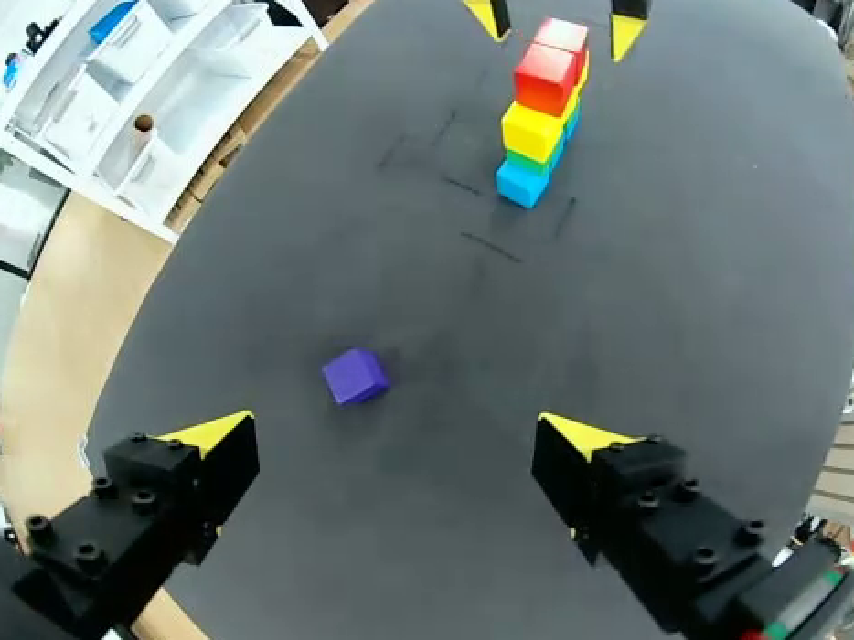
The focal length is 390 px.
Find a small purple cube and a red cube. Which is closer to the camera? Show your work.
Small purple cube: pixel (353, 375), depth ≈ 25.6 cm
Red cube: pixel (545, 74), depth ≈ 17.8 cm
Depths: 17.8 < 25.6
Closer: red cube
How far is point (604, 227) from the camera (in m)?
0.260
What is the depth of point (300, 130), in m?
0.388
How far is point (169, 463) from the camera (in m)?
0.062
